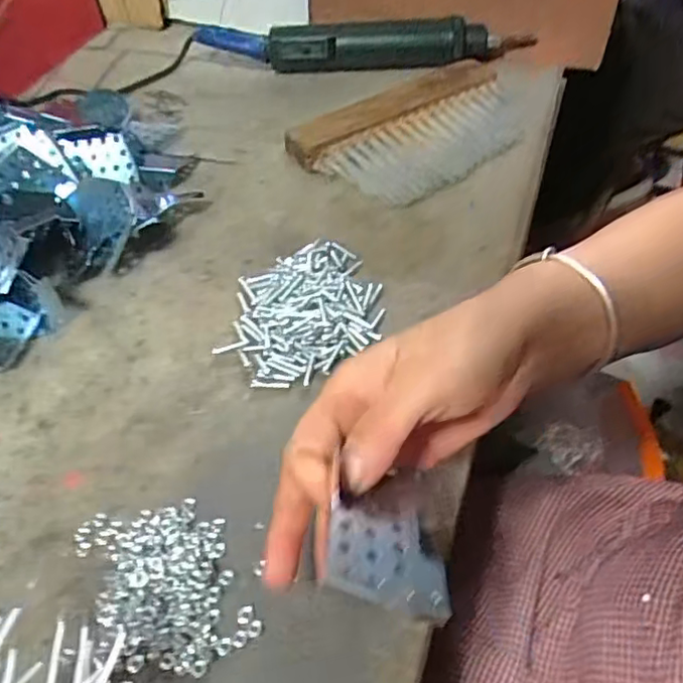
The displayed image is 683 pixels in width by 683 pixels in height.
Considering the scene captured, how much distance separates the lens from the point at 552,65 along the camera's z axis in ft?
1.93

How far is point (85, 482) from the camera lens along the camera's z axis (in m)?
0.35

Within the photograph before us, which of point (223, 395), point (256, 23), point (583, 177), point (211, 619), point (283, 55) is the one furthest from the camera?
point (583, 177)

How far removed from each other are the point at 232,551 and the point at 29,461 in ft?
0.43

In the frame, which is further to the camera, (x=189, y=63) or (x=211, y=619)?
(x=189, y=63)

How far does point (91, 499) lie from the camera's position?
0.34 m

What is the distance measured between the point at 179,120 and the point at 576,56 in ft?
1.22

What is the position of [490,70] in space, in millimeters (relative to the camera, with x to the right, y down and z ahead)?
(136, -248, 588)

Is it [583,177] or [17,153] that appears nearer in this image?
[17,153]

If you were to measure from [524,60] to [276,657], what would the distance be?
545 mm

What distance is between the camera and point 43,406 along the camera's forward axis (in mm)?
383

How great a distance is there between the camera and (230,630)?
0.965 feet

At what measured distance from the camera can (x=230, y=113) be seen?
1.943 feet

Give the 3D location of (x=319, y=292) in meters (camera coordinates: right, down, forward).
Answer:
(-0.014, -0.031, 0.415)

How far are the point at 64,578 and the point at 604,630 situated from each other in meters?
0.31

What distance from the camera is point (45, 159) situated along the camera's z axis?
1.477 feet

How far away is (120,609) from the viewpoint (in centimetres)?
29.8

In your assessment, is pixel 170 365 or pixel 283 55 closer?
pixel 170 365

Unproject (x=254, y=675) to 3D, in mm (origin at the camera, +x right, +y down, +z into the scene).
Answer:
(-38, 147, 285)

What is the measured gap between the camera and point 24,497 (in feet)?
1.13

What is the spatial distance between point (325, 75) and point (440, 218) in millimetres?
232

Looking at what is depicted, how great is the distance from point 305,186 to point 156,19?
345 millimetres

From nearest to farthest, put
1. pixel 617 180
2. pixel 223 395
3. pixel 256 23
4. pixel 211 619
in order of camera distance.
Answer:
pixel 211 619 → pixel 223 395 → pixel 256 23 → pixel 617 180
